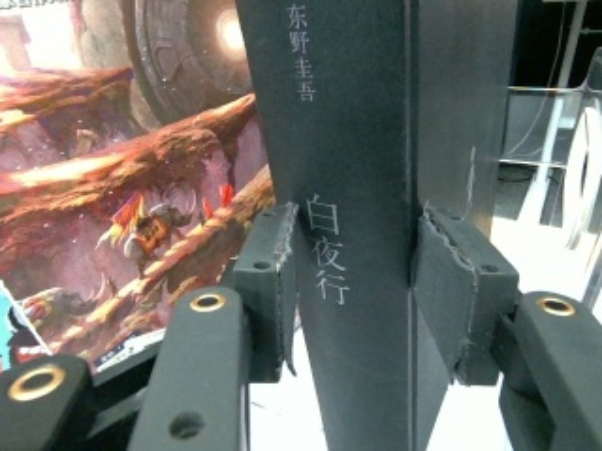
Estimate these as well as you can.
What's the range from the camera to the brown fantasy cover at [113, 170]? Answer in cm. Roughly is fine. Approximately 15 cm.
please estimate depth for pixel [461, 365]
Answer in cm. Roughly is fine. 8 cm or so.
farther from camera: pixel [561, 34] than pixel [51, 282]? yes
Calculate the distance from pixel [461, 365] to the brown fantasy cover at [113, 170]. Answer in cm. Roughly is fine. roughly 13 cm
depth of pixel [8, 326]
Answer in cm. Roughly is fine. Approximately 19 cm.
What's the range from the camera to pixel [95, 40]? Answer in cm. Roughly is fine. Approximately 14 cm.
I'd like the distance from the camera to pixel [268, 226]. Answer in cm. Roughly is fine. Close to 10 cm.
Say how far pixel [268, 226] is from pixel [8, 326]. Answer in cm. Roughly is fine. I'd say 16 cm.
